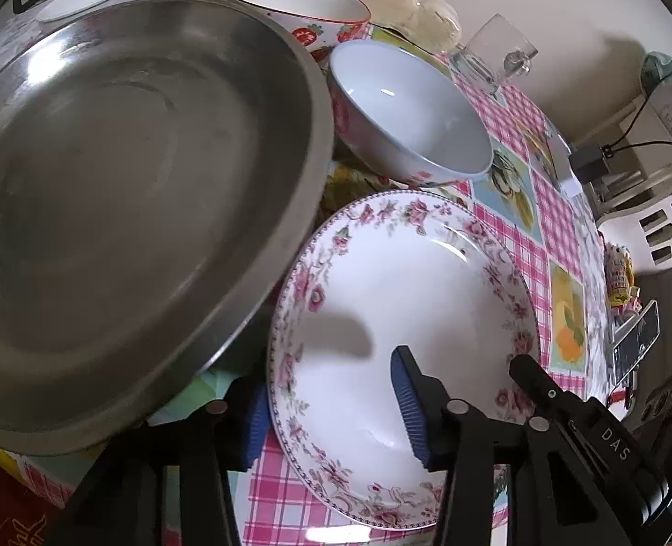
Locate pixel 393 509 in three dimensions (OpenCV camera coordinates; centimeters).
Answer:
(2.9, 11.7, 10.4)

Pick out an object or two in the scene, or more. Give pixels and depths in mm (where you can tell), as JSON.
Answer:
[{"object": "steel pan", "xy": [124, 191], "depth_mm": 94}, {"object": "floral plate", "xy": [409, 285], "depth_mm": 153}, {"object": "bowl", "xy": [409, 112], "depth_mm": 183}, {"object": "glass mug", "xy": [498, 55]}]

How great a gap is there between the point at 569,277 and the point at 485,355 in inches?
8.78

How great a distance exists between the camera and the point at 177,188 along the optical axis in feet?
0.334

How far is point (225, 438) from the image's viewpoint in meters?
0.064

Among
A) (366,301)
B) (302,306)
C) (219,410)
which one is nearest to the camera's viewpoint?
(219,410)

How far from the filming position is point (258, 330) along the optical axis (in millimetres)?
123

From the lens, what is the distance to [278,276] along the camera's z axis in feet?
0.241

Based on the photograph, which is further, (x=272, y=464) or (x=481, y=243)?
(x=481, y=243)

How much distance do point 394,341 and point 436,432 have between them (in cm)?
7.9

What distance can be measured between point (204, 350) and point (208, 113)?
0.112m

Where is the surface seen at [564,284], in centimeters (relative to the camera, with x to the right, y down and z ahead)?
(26.2, 1.1, 25.2)

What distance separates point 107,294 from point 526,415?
0.225 m

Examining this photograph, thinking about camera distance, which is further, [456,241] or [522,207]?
[522,207]

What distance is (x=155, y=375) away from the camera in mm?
55

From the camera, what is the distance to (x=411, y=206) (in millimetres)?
142

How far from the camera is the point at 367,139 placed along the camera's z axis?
0.126 metres

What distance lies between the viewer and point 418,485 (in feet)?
0.391
